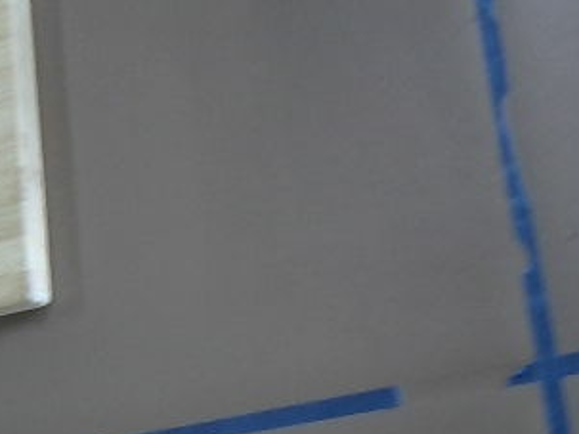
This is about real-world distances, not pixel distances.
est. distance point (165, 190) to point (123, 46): 3.5 inches
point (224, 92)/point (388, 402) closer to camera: point (388, 402)
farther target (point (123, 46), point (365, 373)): point (123, 46)
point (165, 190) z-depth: 19.2 inches
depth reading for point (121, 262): 19.2 inches
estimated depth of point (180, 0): 20.1 inches
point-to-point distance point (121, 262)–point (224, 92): 4.2 inches
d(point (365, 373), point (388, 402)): 0.7 inches
